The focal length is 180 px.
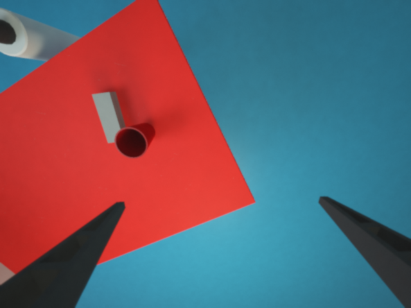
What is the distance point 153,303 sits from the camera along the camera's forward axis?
2.086 meters

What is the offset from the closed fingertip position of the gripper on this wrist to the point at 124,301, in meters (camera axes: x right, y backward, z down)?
(-0.958, -1.985, 1.695)

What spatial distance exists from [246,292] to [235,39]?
2.451 metres

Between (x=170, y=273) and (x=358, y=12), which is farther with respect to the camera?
(x=170, y=273)

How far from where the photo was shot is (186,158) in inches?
20.08

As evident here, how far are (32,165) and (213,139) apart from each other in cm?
54.1

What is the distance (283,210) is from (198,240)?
33.63 inches

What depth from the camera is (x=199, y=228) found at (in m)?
1.678

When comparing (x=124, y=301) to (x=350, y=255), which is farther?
(x=124, y=301)

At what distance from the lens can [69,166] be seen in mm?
524

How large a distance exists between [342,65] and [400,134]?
73.8cm

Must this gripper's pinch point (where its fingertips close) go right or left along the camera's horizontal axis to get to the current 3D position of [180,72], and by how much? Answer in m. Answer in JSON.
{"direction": "left", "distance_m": 0.069}

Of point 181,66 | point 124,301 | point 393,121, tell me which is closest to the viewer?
point 181,66

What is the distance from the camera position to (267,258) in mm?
1805

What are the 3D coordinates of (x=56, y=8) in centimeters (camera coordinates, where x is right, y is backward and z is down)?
(-90.0, -107.8, -88.4)

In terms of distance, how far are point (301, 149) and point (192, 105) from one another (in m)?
1.215

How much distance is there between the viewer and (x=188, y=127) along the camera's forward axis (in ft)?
1.567

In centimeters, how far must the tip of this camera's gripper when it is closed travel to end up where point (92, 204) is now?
61.9

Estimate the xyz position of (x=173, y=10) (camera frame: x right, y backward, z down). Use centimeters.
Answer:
(-19.2, -107.6, -86.7)

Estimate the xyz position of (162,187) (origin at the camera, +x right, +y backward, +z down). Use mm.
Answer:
(-133, -546, 103)

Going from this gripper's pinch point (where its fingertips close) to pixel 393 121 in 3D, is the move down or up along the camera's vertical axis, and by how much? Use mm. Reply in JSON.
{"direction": "up", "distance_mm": 262}

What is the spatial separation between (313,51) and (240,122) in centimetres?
62.9

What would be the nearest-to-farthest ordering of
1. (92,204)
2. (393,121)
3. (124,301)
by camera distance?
(92,204)
(393,121)
(124,301)

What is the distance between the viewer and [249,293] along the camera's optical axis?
6.575ft

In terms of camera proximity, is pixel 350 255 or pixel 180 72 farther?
pixel 350 255

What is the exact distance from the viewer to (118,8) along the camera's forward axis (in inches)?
42.31

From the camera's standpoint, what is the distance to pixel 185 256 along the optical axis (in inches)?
71.34
